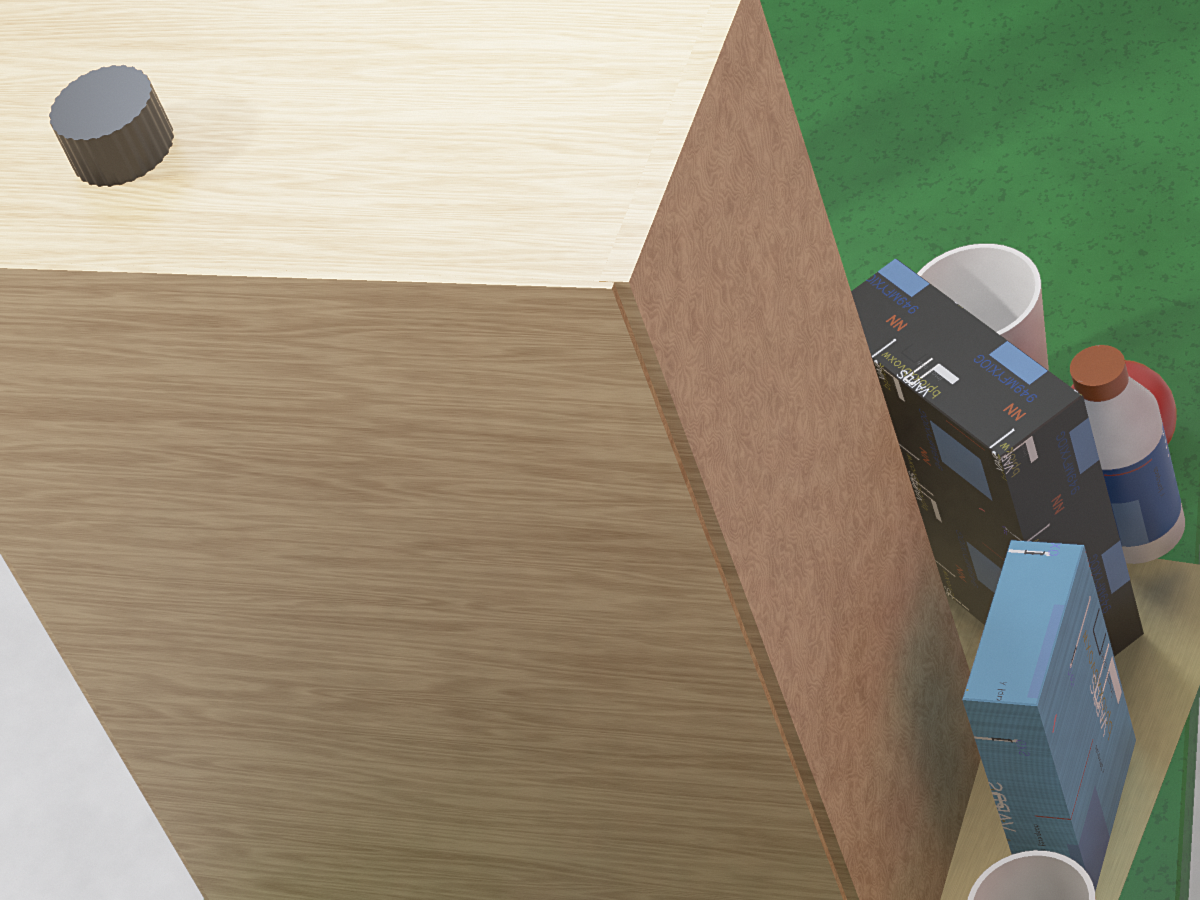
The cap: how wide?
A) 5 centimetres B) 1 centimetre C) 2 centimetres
A)
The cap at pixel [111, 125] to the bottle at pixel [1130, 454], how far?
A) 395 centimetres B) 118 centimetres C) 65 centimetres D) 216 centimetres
C)
